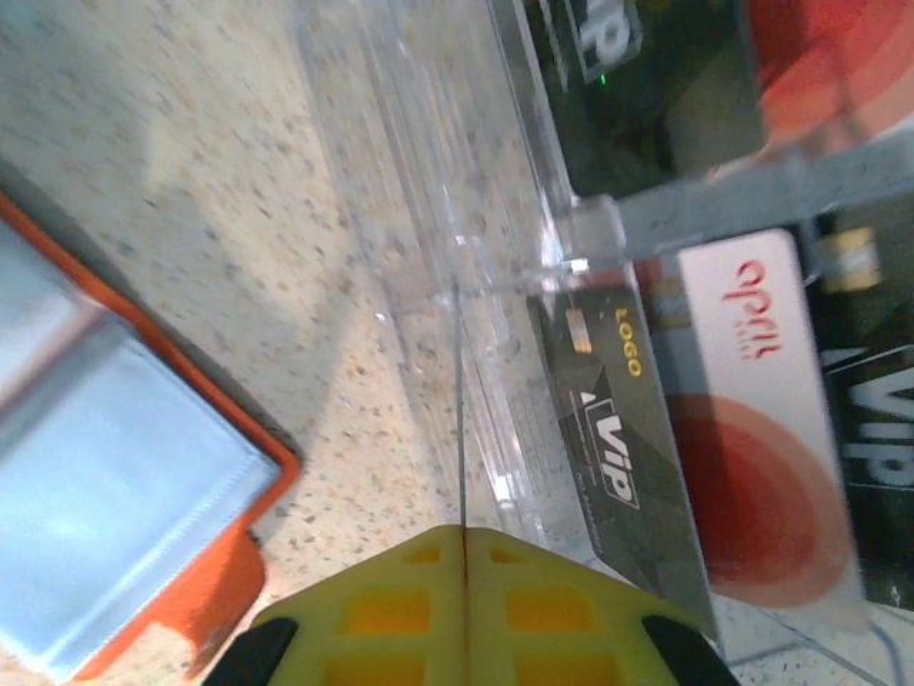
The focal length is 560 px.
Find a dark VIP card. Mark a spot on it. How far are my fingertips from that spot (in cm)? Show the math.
Where the fingertips would meet: at (467, 556), depth ≈ 9.3 cm
Dark VIP card: at (649, 79), depth ≈ 11.1 cm
Ahead = object depth - fingertip depth = 11.1 - 9.3 = 1.8 cm
Right of the fingertips ≈ 3.7 cm
Down from the fingertips ≈ -8.9 cm
Total distance = √(ahead² + right² + down²) = √(1.8² + 3.7² + (-8.9)²) = 9.8 cm
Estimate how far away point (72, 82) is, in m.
0.166
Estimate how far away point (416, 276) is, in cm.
18.5
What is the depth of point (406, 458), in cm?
19.1
